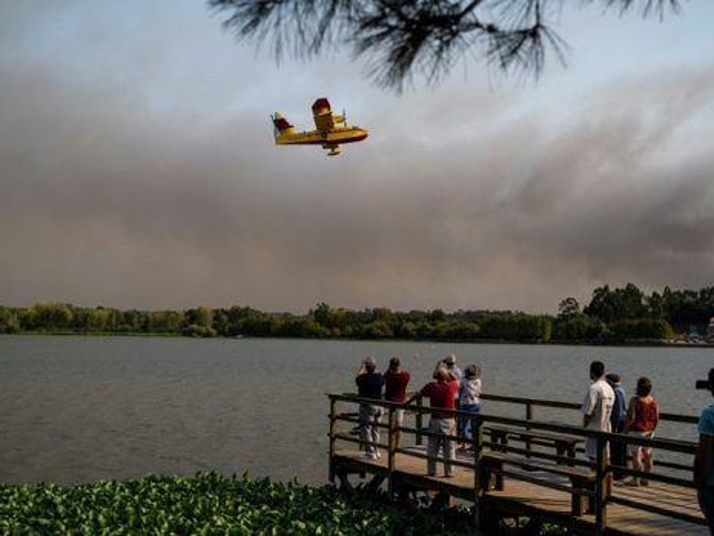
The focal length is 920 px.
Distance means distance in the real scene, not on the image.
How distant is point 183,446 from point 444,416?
1627 cm

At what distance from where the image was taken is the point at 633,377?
238 feet

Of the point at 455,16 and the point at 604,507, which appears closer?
the point at 455,16

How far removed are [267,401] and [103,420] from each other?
973 cm

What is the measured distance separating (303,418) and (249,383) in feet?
70.5

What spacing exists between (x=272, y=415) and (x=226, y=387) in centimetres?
1599

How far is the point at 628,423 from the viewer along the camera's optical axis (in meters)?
11.1

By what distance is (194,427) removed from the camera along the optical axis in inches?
1236

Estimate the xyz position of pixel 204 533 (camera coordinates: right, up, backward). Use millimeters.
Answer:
(-1872, -3271, -11250)

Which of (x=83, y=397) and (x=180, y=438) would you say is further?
(x=83, y=397)

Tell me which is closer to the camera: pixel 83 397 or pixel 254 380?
pixel 83 397

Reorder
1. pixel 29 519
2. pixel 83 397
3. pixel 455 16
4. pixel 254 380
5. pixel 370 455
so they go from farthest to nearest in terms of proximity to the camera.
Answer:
pixel 254 380, pixel 83 397, pixel 370 455, pixel 29 519, pixel 455 16

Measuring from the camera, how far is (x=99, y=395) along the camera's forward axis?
45.2 metres

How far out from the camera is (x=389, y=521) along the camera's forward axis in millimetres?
12337

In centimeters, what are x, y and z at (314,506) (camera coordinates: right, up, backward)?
(-62, -344, -1325)

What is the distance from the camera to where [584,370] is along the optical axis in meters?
78.3

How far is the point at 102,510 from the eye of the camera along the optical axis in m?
12.4

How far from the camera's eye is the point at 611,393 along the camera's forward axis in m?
11.4

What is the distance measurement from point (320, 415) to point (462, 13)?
1161 inches

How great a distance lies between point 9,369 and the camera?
67819 mm

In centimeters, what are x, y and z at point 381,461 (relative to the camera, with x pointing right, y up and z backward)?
(38, -298, -1416)

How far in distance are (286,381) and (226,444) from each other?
98.6ft

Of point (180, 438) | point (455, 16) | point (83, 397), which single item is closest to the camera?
point (455, 16)
